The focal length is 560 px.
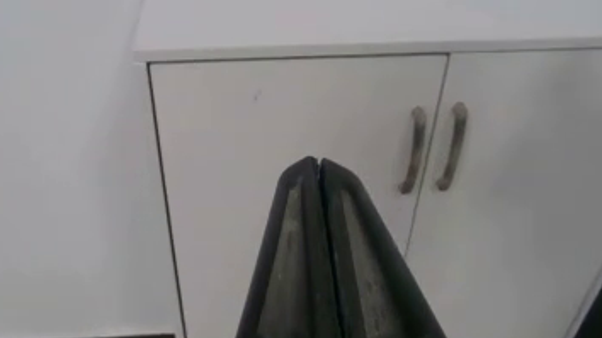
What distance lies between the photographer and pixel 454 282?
543mm

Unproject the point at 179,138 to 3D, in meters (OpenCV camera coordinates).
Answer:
(-0.089, -0.022, 0.403)

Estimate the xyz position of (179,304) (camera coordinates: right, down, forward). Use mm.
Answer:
(-115, 128, 508)

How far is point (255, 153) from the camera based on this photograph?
0.422 metres

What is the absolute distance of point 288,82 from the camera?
393 mm

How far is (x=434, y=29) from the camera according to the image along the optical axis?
408 millimetres

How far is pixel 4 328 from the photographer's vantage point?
81.1 cm

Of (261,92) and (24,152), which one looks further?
(24,152)

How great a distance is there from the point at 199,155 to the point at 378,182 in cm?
14.7

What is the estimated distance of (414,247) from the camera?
0.507m

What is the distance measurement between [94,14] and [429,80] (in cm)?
35.3

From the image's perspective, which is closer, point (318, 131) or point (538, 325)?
point (318, 131)

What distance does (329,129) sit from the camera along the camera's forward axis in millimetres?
420

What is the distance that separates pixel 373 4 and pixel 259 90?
126 mm

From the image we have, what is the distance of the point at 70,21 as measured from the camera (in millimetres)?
562

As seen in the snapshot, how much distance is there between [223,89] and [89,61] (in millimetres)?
273

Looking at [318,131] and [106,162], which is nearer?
[318,131]
